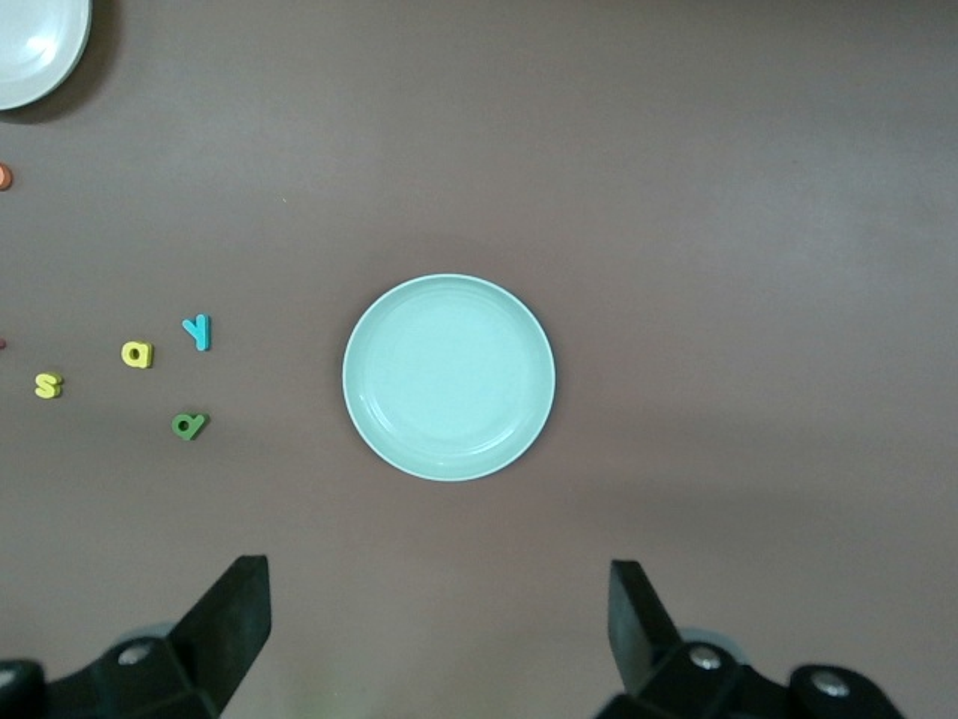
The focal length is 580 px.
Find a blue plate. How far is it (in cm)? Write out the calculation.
Position in the image: (446, 366)
Endpoints: (343, 377), (554, 377)
Apparent span = 554 - 343 = 211 px
Actual span: about 19.8 cm
Depth = focal length * actual span / apparent span = 580 * 19.8 / 211 = 54.4 cm
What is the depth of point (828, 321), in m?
0.55
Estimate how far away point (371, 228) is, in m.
0.54
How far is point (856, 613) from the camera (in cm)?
60.6
